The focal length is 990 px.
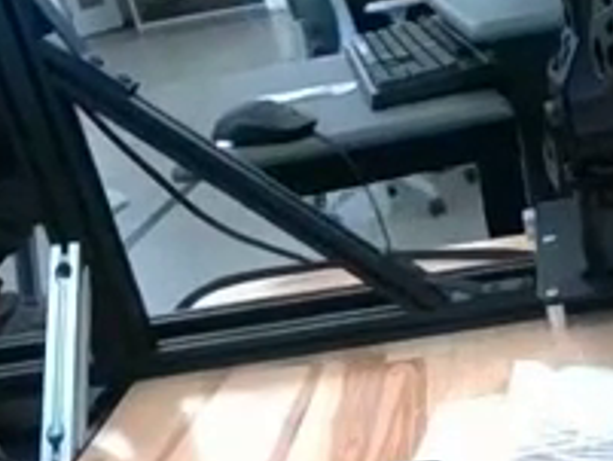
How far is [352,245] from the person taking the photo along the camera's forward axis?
0.69m

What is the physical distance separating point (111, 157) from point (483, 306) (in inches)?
11.35

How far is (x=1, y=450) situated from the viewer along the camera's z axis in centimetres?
88.1

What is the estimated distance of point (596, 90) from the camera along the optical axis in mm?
599

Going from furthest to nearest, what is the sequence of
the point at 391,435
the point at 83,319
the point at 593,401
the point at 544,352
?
the point at 83,319 > the point at 544,352 > the point at 391,435 > the point at 593,401

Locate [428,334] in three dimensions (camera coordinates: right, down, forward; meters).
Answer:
(0.086, 0.073, 0.696)

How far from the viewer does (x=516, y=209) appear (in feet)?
3.67

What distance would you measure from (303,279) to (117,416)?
0.698 feet

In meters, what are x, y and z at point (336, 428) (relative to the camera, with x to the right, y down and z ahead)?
(0.019, 0.119, 0.603)

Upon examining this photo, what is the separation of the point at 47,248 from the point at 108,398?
0.11 metres

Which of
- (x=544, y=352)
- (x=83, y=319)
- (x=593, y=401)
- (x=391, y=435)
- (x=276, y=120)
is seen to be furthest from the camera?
(x=276, y=120)

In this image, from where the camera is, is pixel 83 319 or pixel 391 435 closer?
pixel 391 435

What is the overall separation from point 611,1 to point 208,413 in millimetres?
378

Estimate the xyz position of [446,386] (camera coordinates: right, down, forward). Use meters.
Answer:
(0.087, 0.097, 0.617)

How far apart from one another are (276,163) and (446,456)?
61.7 cm

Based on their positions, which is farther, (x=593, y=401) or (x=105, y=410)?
(x=105, y=410)

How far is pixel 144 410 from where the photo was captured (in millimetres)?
701

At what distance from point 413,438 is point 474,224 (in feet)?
1.93

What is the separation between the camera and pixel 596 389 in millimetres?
503

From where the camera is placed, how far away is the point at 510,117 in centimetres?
108.5

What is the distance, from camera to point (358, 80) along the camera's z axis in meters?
1.29

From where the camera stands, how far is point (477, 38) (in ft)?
3.70

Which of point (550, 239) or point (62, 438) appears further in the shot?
point (550, 239)
